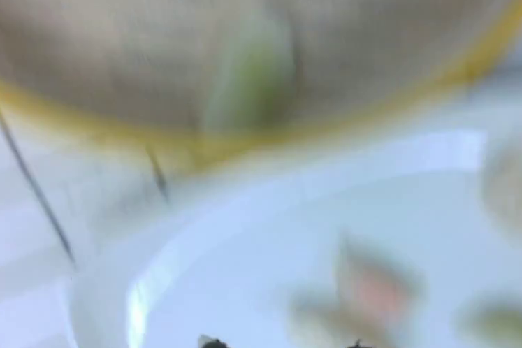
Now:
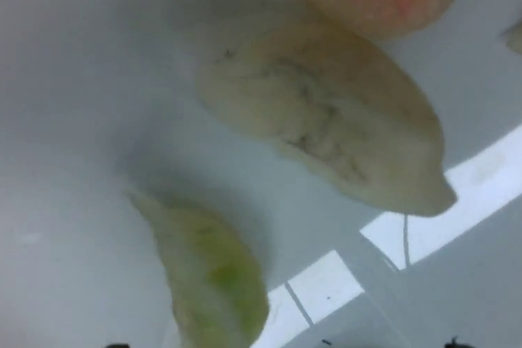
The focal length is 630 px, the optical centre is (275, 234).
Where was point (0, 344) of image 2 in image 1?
out of view
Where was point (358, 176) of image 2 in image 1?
out of view
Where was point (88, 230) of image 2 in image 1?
out of view
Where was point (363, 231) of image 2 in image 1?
out of view
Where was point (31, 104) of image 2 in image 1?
out of view
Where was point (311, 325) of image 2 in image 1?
out of view
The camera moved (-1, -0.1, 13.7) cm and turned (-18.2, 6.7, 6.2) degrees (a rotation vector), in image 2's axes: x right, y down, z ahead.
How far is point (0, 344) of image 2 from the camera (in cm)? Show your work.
In image 1: out of view, so can't triangulate
Estimated depth ≈ 15.6 cm
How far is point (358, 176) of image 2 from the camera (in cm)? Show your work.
In image 1: out of view, so can't triangulate
Estimated depth ≈ 14.9 cm
